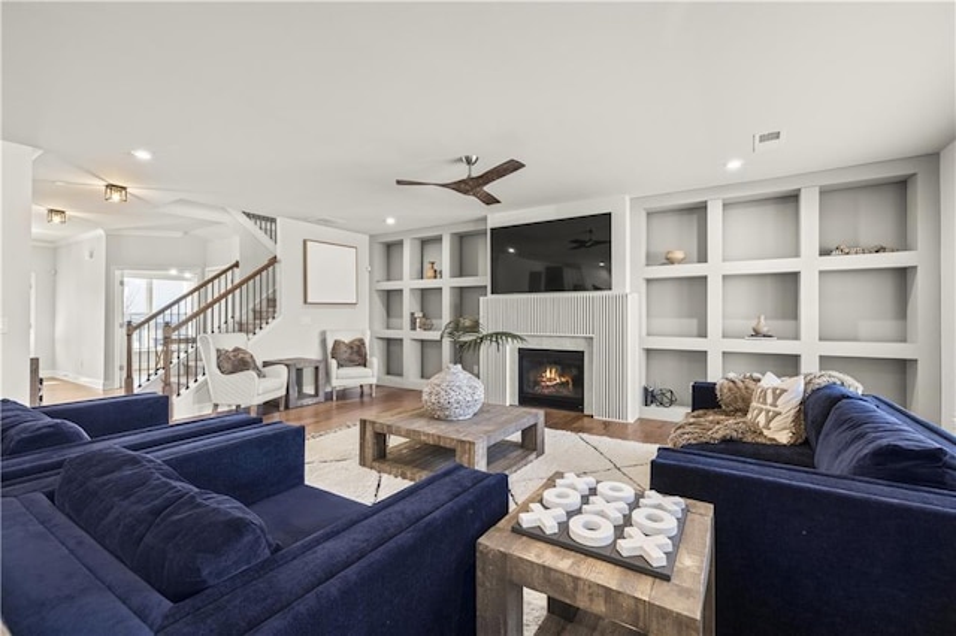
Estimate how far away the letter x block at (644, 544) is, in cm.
104.4
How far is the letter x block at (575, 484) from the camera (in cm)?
142.3
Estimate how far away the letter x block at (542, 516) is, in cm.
118.6
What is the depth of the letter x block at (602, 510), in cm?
123.8
